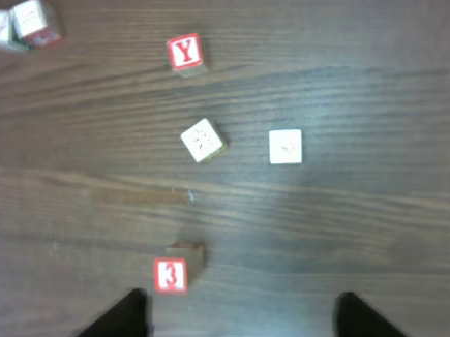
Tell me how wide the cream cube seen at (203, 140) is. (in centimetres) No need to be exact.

approx. 3 cm

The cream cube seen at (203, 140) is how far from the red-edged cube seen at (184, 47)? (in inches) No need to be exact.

approx. 3 in

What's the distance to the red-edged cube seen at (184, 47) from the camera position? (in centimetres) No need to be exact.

approx. 31 cm

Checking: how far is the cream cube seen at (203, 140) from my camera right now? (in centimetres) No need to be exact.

approx. 32 cm

